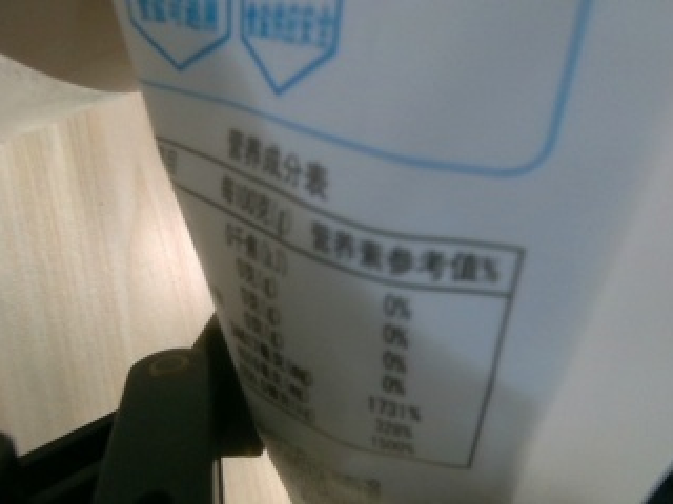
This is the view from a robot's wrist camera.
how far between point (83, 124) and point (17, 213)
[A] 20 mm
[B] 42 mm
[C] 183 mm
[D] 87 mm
B

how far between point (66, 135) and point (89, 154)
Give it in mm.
9 mm.

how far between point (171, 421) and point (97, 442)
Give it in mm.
18 mm.

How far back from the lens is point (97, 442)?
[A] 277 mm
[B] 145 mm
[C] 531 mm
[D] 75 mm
D

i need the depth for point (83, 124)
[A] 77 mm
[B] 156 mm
B

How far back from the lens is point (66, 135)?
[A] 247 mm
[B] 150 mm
B

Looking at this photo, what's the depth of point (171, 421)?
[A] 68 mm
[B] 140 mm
A

